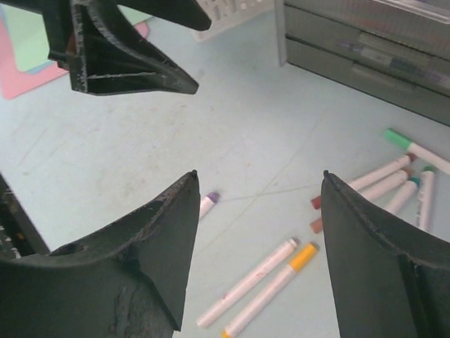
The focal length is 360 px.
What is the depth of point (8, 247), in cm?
39.5
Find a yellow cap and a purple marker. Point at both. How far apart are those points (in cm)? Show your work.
Yellow cap: pixel (308, 253), depth ≈ 35.7 cm
Purple marker: pixel (210, 199), depth ≈ 39.0 cm
Gap in the image plane ≈ 11.3 cm
Depth gap = 39.0 − 35.7 = 3.3 cm
Total distance = √(gap in the image plane² + depth gap²) = √(11.3² + 3.3²) = 11.8 cm
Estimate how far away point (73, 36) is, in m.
0.214
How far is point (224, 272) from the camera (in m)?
0.366
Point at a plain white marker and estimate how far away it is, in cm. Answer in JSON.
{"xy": [251, 279], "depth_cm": 35.1}
